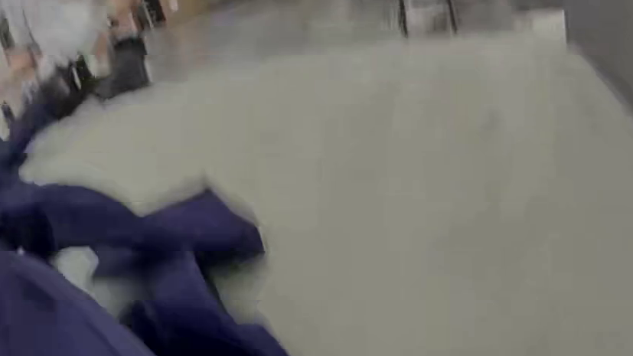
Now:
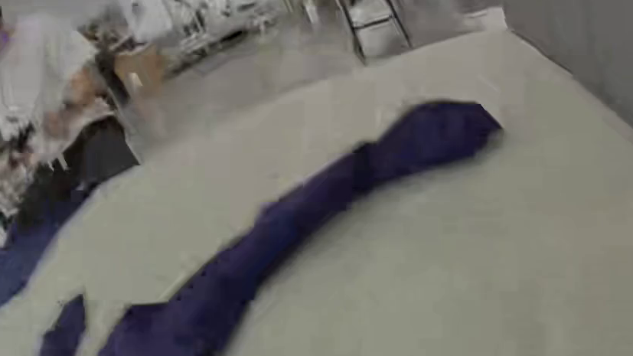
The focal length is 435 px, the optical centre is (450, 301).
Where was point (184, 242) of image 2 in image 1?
[172, 186]
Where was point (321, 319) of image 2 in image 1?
[301, 317]
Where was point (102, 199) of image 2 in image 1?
[107, 118]
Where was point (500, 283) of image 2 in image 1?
[516, 325]
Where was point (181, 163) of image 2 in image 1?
[193, 99]
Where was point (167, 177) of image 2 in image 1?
[174, 111]
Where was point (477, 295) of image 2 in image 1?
[486, 332]
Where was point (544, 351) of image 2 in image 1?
out of view
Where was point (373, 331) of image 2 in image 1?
[358, 348]
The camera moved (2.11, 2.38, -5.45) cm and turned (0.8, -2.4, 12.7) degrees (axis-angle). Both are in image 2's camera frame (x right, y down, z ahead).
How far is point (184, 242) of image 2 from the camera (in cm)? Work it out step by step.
Match in image 1: (172, 186)
Lens distortion: too large to triangulate
Estimated depth ~ 55.9 cm
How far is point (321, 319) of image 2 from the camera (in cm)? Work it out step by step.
Match in image 1: (301, 317)
Lens distortion: small
With the camera's turn undone = (301, 317) rotated by (-0.8, 2.4, -12.7) degrees = (328, 353)
Disparity in y = 353 - 319 = 34 px
Pixels from centre = 353 - 301 = 52 px
Depth = (focal length * move down - pixels from centre * move ahead) / disparity = (435 * 2.38 - 52 * (-5.45)) / 34 = (1035.3 - (-283.4)) / 34 = 1318.7 / 34 = 38.8 cm
